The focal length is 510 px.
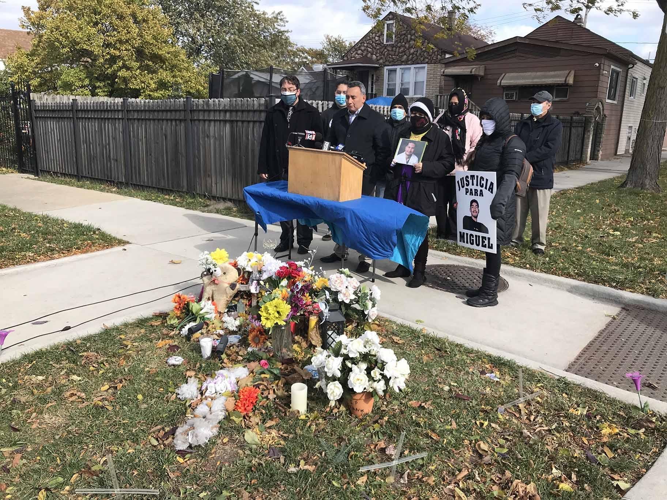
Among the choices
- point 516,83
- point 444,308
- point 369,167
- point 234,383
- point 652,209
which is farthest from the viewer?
point 516,83

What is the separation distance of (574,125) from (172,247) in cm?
1753

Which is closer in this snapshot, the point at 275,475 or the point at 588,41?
the point at 275,475

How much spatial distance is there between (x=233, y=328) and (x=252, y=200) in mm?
1812

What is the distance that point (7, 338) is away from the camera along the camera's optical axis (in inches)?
153

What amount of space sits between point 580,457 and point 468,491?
0.70 meters

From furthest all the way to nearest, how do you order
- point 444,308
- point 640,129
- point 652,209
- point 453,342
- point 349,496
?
point 640,129 > point 652,209 > point 444,308 > point 453,342 > point 349,496

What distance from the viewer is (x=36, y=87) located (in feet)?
60.4

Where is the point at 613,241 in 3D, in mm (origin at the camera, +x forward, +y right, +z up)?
(7000, 3841, 118)

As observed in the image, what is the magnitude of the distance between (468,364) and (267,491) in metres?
1.82

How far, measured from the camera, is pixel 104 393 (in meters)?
3.20

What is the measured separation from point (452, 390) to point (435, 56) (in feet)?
81.6

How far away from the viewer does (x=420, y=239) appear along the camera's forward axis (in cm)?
496

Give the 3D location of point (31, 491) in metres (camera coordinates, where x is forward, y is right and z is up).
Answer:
(2.41, -1.42, -1.14)

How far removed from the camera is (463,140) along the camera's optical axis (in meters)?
6.50

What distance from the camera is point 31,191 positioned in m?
10.6

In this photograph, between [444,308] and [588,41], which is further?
[588,41]

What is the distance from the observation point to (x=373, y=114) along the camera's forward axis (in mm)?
5609

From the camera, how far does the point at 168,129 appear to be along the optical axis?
10.1m

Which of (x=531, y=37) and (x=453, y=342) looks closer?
(x=453, y=342)

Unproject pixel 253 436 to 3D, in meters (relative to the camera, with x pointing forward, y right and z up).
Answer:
(2.81, -0.44, -1.03)

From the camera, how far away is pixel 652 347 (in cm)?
412

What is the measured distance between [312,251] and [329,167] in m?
1.09
